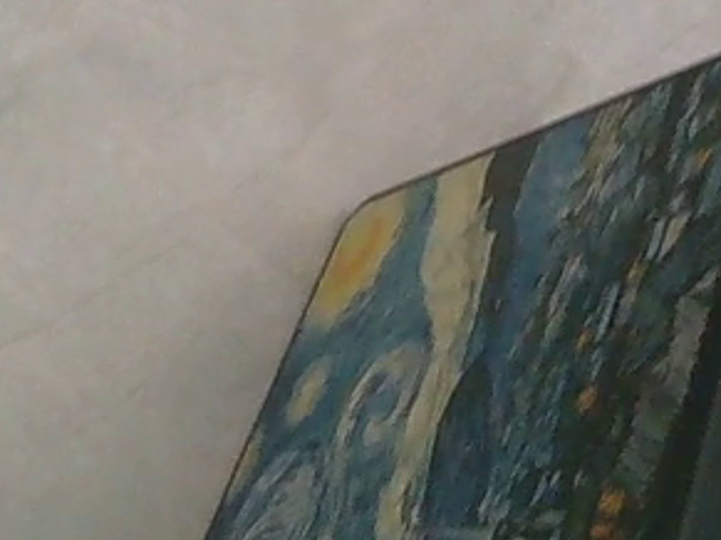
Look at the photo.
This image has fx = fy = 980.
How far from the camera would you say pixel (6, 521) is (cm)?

27.0 cm or so.

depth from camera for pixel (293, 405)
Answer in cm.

Maybe 28.4 cm.

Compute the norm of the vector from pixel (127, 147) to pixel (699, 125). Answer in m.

About 0.179 m.

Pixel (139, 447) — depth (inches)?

It's roughly 11.4 in from the lens.

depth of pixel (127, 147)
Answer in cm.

Estimated at 30.2 cm.

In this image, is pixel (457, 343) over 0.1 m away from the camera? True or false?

True.

